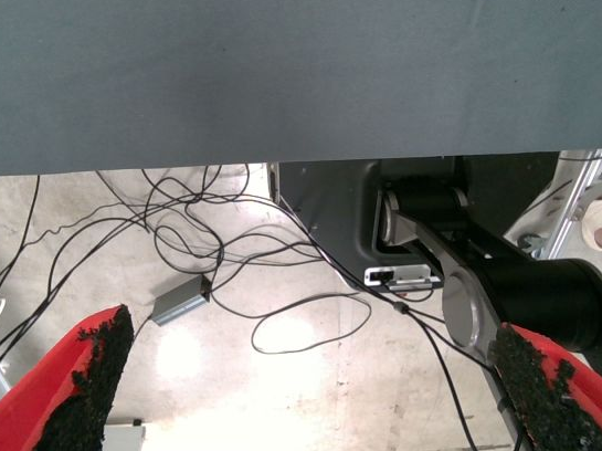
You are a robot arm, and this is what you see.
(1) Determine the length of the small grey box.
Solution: 0.2 m.
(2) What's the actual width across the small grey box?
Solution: 0.1 m.
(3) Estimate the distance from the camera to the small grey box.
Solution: 1.4 m.
